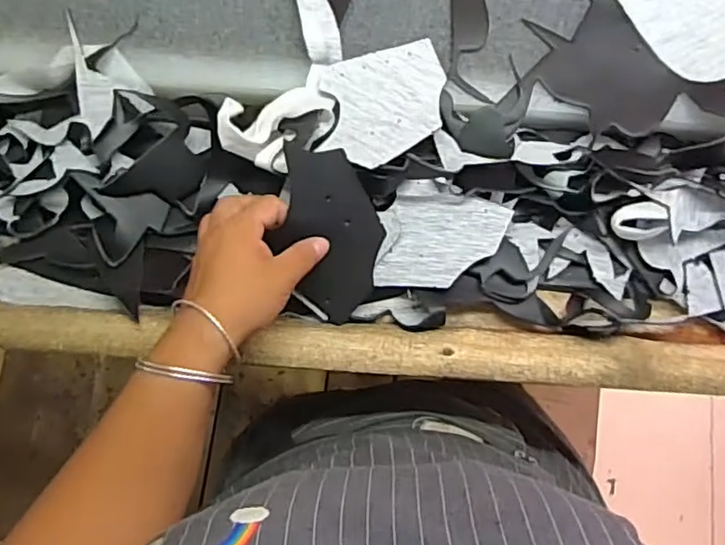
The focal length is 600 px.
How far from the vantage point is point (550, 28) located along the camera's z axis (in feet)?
1.67

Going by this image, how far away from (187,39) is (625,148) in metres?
0.39

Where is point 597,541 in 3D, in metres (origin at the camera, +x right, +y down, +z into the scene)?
(0.099, 0.114, 0.252)

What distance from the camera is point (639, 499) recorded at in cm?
145.4

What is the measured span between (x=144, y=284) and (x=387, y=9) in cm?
31.0

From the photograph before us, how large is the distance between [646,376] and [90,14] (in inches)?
21.40

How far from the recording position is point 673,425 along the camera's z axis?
146.0 centimetres

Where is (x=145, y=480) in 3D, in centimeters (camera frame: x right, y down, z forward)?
(-12.9, 12.4, 35.6)

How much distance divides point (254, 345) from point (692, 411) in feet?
4.47

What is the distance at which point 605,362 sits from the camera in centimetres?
44.9

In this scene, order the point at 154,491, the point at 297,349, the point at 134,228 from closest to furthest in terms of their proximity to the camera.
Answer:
the point at 154,491 → the point at 297,349 → the point at 134,228

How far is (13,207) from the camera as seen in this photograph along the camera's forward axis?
1.643ft

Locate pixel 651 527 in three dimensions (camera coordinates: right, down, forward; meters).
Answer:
(0.692, 0.611, 1.427)

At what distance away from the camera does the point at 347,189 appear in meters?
0.47

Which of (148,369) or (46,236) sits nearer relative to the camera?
(148,369)

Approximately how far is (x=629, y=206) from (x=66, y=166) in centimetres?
45.6

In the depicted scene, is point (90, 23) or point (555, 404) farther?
point (555, 404)

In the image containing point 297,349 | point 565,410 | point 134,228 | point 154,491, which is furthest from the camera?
point 565,410

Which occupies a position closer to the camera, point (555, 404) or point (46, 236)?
point (46, 236)

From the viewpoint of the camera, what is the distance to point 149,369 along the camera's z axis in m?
0.38

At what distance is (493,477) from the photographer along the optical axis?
29.4 centimetres

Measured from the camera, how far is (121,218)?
497 millimetres

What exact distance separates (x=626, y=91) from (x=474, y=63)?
128mm
